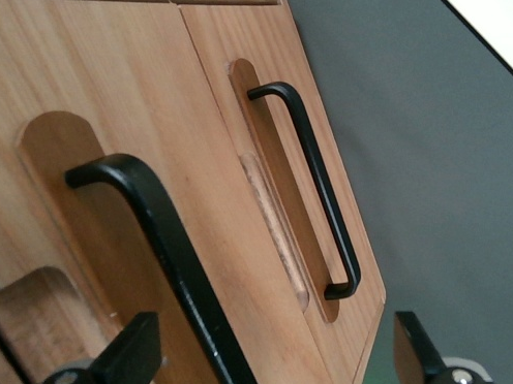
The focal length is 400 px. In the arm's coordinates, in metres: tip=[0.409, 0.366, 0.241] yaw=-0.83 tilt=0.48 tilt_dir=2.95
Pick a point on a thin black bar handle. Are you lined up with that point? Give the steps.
Thin black bar handle: at (337, 290)
Where the gripper would land: (394, 135)
Error right in the picture ≈ -0.012 m
Error up in the picture ≈ -0.088 m
Picture right, in the arm's axes = (cos(yaw), sin(yaw)) = (cos(-0.83), sin(-0.83)) = (0.675, -0.738)
Picture up, in the arm's axes = (-sin(yaw), cos(yaw)) = (0.738, 0.675)
Move = error right × picture right + error up × picture up = -0.012 × (0.675, -0.738) + (-0.088) × (0.738, 0.675) = (-0.073, -0.051) m
Target = tip + move = (0.409, 0.366) + (-0.073, -0.051) = (0.336, 0.315) m
Distance to move = √((-0.073)² + (-0.051)²) = 0.089 m
Lined up (within 0.02 m)? 0.089 ≥ 0.02, so no
